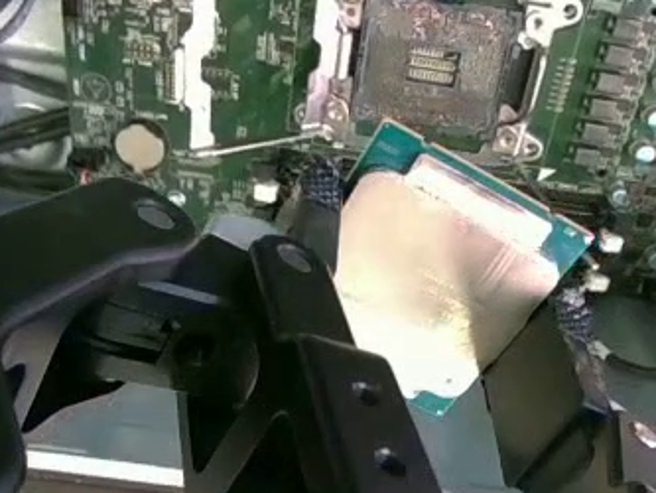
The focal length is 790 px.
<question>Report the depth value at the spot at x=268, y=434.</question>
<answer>8.8 cm</answer>
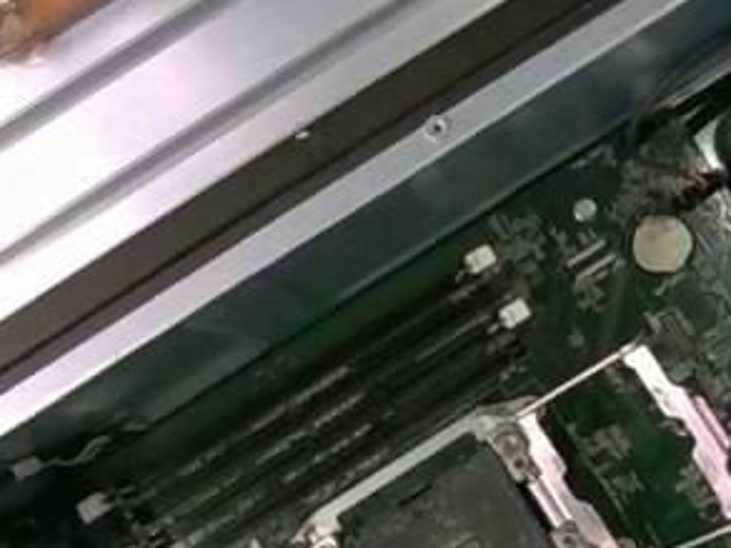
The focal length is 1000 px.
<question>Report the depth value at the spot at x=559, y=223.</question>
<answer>33.2 cm</answer>
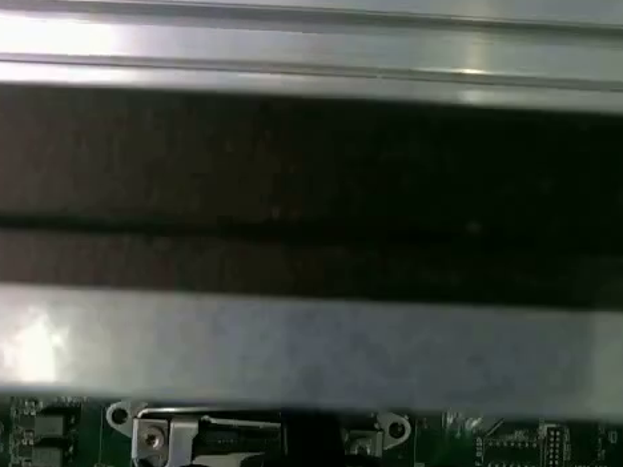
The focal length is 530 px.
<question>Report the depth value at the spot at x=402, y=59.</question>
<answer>21.2 cm</answer>
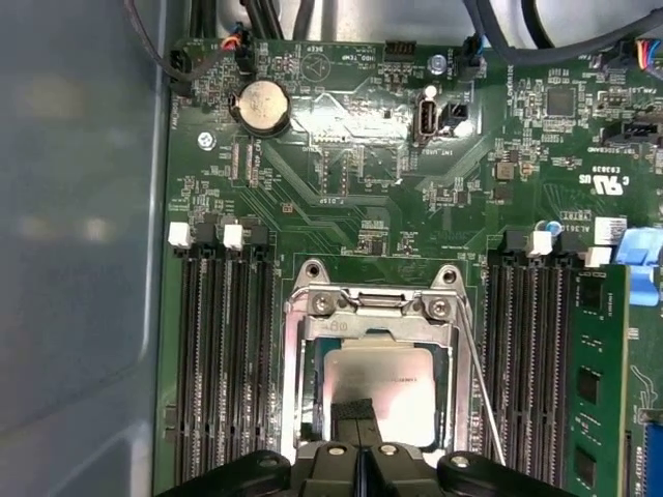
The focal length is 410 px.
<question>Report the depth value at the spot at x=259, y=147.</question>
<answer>17.0 cm</answer>
